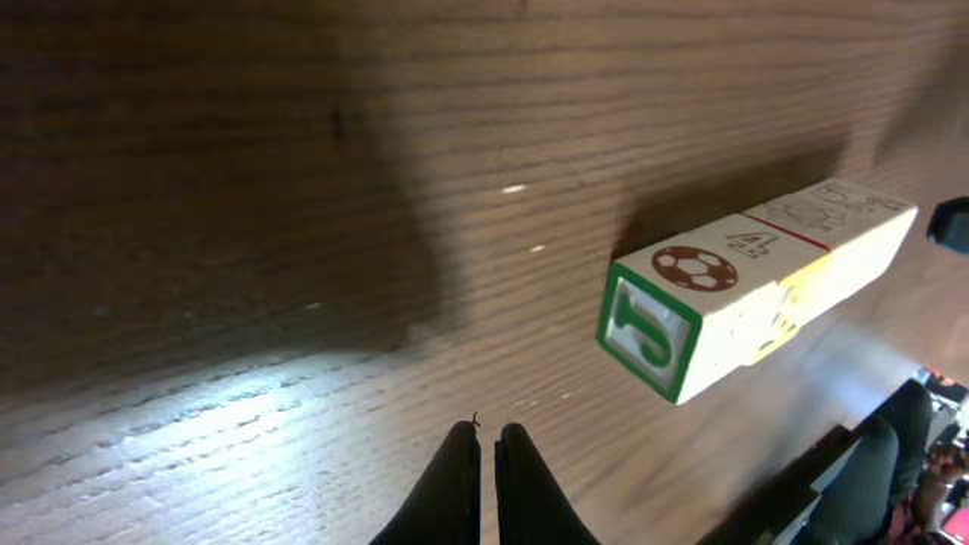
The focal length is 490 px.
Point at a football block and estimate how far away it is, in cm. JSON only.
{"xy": [715, 294], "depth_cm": 11.7}
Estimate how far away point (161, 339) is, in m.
0.073
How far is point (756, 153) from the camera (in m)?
0.149
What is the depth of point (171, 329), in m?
0.074
